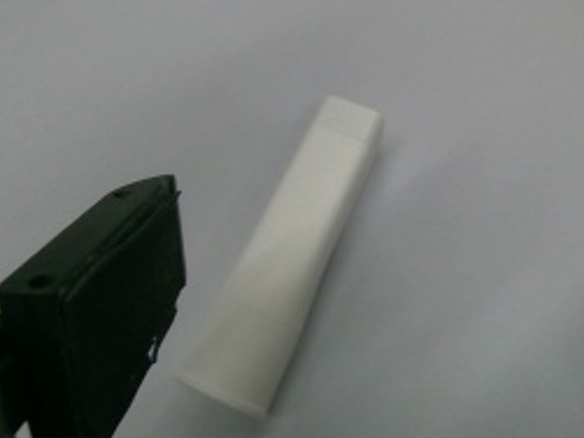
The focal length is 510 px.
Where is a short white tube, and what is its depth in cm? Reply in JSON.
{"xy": [287, 262], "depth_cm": 13.1}
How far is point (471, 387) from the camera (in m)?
0.136
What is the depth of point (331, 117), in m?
0.152
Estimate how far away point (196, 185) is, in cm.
16.4
